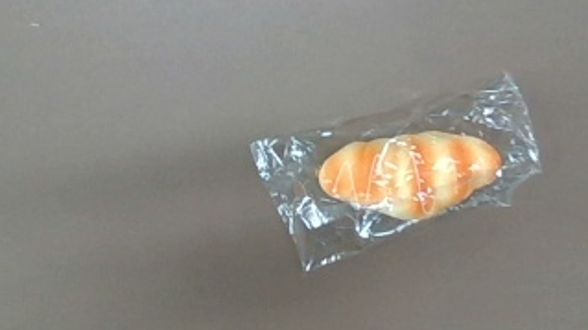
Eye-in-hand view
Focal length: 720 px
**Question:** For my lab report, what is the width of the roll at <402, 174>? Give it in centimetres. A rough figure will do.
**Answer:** about 7cm

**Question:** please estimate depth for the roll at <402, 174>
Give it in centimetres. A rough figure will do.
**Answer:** about 52cm

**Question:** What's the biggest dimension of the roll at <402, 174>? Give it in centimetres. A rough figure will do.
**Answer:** about 14cm

